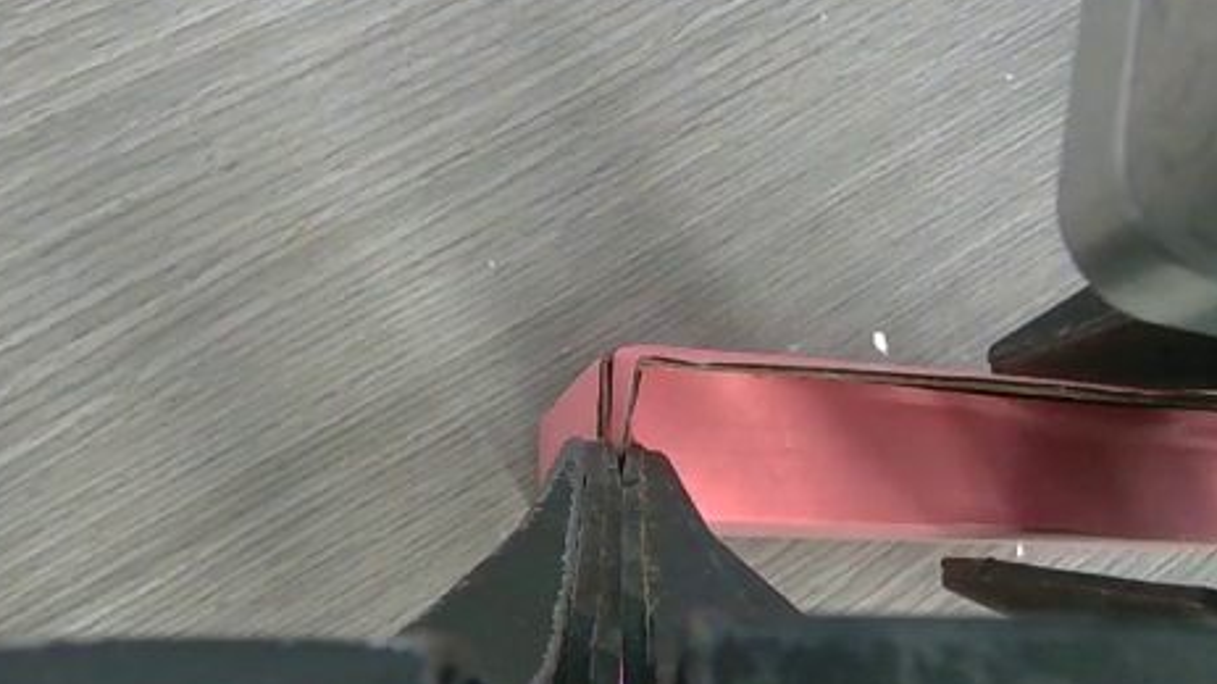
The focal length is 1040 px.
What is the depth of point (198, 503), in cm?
21.6
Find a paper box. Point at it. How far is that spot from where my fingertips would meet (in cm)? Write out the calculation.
Where the fingertips would meet: pixel (618, 474), depth ≈ 14.9 cm
Paper box: pixel (955, 461), depth ≈ 16.7 cm
Forward = object depth - fingertip depth = 16.7 - 14.9 = 1.8 cm
Right of the fingertips ≈ 5.4 cm
Down from the fingertips ≈ 0.0 cm
Straight-line distance = √(forward² + right² + down²) = √(1.8² + 5.4² + 0.0²) = 5.7 cm
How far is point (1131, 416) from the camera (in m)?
0.174
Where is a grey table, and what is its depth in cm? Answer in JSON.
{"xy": [193, 80], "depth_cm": 22.7}
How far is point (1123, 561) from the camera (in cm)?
25.8
